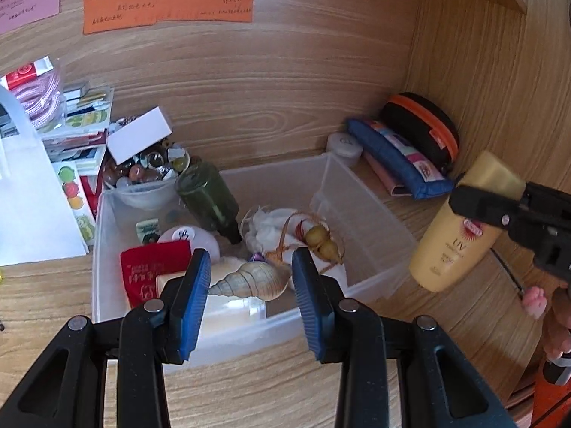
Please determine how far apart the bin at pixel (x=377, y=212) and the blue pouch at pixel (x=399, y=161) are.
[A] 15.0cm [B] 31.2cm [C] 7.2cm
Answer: A
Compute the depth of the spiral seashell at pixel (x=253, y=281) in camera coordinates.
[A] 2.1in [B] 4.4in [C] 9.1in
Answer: B
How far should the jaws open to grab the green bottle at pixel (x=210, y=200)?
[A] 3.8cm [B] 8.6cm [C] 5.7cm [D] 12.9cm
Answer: A
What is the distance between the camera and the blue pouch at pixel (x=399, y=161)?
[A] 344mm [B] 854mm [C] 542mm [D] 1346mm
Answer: A
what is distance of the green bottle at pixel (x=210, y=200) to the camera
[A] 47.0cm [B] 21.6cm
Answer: B
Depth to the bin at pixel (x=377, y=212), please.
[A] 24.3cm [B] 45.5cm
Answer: A
